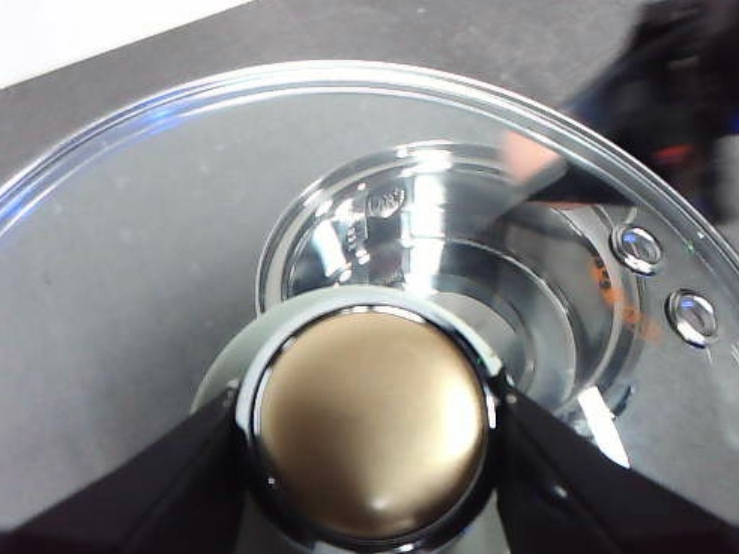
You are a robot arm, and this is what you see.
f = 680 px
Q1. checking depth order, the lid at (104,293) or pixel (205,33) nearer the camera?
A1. the lid at (104,293)

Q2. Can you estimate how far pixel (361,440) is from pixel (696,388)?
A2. 43.4 cm

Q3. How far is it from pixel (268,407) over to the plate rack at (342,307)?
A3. not found

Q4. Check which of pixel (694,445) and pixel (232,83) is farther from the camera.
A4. pixel (694,445)

